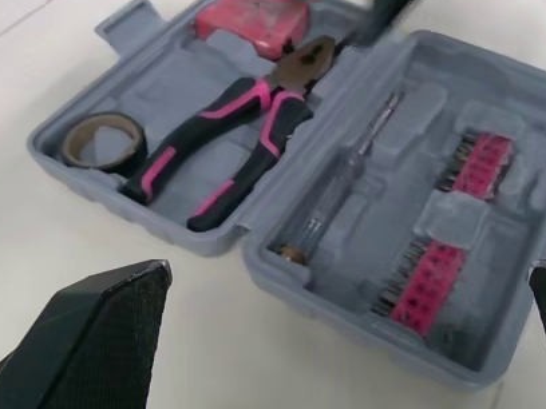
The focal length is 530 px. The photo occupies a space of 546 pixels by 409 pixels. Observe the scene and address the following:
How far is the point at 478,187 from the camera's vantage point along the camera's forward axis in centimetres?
25.0

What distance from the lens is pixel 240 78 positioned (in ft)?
1.02

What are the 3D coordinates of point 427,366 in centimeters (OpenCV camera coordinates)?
(5.9, 6.2, 19.3)

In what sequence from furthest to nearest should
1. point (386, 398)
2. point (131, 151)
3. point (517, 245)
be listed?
point (131, 151)
point (517, 245)
point (386, 398)

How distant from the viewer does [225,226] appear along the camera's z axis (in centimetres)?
24.0

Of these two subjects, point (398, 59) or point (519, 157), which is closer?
point (519, 157)

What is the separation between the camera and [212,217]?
0.24 metres

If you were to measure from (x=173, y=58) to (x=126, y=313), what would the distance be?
26.6cm

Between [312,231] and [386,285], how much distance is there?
4.2cm

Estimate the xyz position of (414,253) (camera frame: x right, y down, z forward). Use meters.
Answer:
(0.064, 0.022, 0.236)

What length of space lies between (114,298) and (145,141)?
215 mm

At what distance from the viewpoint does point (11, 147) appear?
289mm

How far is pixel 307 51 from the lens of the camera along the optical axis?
0.32 meters

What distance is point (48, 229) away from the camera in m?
0.25

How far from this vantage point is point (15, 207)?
0.26 meters

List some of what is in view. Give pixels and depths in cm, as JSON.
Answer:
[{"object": "pink-handled pliers", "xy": [258, 163], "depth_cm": 26.4}]

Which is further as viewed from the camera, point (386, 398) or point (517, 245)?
point (517, 245)

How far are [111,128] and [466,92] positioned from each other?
0.20m
